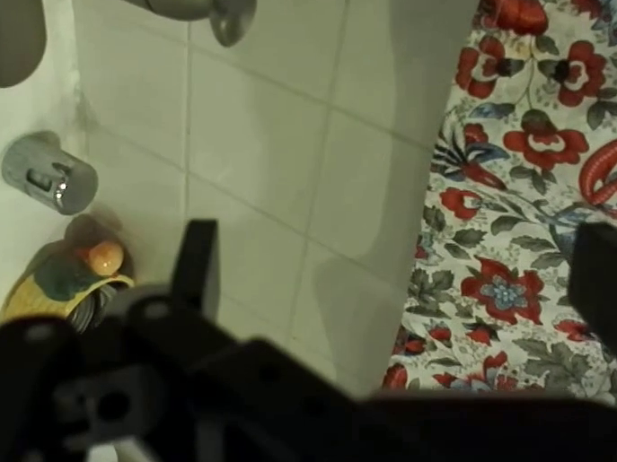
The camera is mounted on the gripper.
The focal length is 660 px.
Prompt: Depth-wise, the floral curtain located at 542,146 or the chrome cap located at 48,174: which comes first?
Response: the floral curtain

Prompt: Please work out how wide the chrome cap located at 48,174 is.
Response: 1.6 in

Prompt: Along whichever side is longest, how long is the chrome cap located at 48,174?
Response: 3.0 in

